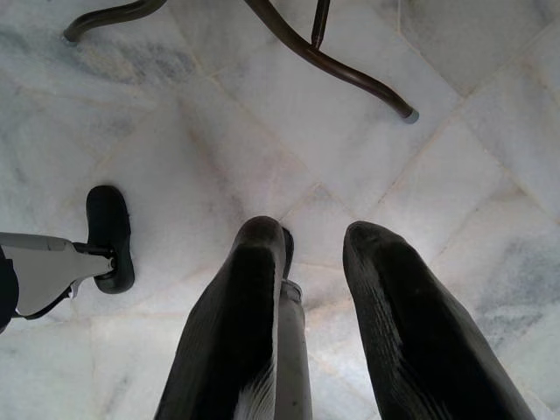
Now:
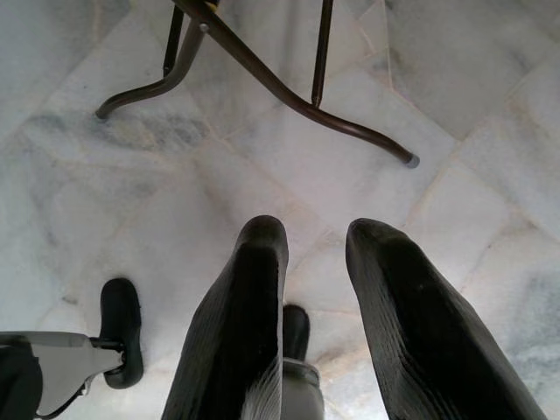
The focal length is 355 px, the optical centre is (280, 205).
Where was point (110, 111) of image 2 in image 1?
[81, 33]
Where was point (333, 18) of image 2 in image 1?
out of view
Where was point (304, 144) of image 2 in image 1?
[299, 89]
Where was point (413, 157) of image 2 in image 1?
[412, 111]
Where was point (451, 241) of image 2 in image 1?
[440, 202]
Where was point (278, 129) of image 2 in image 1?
[271, 69]
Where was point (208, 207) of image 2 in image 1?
[192, 151]
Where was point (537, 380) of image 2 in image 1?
[499, 335]
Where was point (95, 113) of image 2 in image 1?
[63, 34]
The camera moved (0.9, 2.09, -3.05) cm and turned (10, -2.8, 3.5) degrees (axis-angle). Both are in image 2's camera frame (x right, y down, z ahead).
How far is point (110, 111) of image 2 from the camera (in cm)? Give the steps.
Same point in image 1: (81, 33)
Lens distortion: small
Corrected for the turn = (81, 33) rotated by (-10, 2.8, -3.5) degrees = (107, 118)
Disparity in y = 118 − 111 = 7 px, too small to triangulate
Depth by eye ≈ 69.2 cm
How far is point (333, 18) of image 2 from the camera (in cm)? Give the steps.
Same point in image 1: out of view, so can't triangulate
Depth by eye ≈ 74.7 cm
